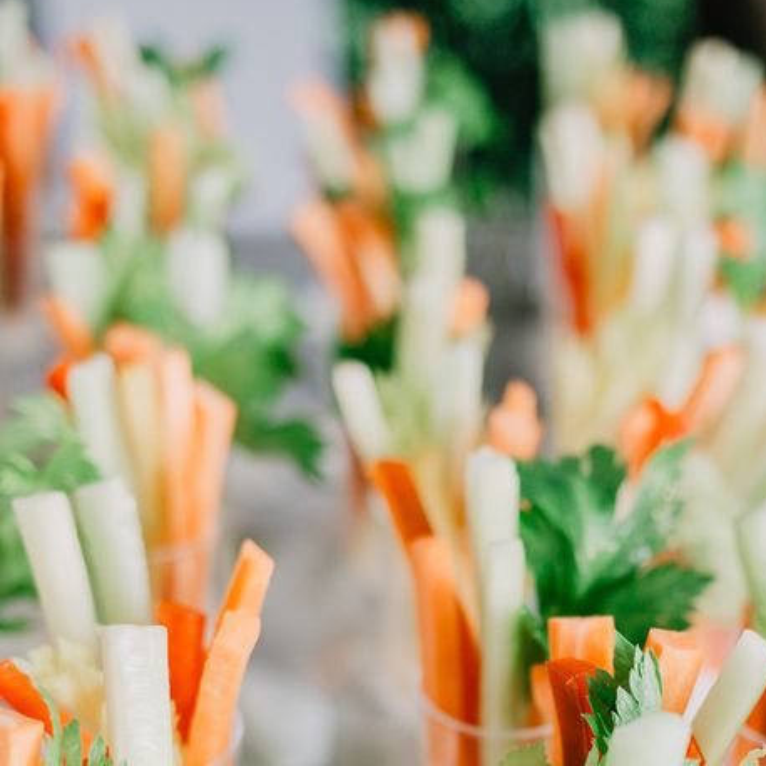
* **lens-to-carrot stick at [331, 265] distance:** 611 millimeters
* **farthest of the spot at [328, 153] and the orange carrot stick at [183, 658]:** The spot at [328, 153]
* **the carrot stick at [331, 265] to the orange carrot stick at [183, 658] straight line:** 227 millimeters
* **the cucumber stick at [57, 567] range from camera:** 407 millimeters
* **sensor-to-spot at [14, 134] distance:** 648 millimeters
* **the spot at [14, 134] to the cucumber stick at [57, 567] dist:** 280 millimeters
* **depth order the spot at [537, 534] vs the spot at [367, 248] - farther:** The spot at [367, 248]
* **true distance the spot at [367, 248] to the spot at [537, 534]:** 214 millimeters
